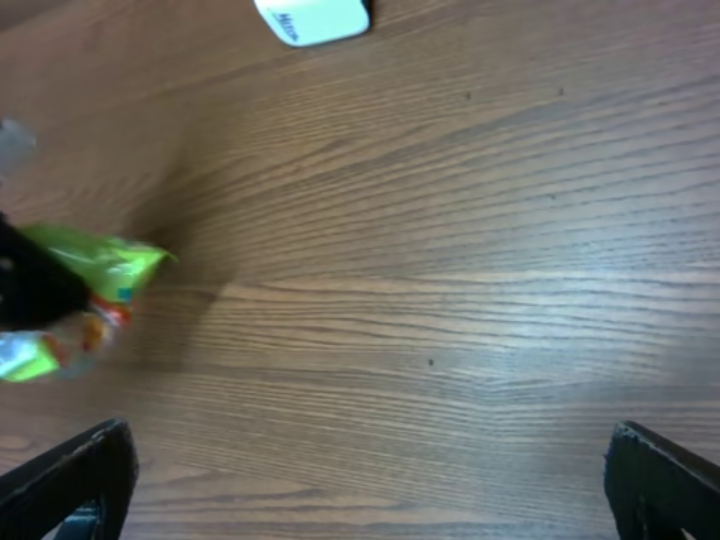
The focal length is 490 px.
The depth of the packet near (117, 267) is 36 centimetres.
The distance from the camera to the surface at (621, 23) comes out to 33 centimetres.
In camera coordinates, the surface at (302, 371) has a depth of 40 centimetres.
Of the surface at (221, 264) and the surface at (677, 351), the one in front from the camera's view is the surface at (677, 351).
The distance from the camera to the surface at (714, 60) is 30 centimetres.
The surface at (359, 347) is at a depth of 38 centimetres.
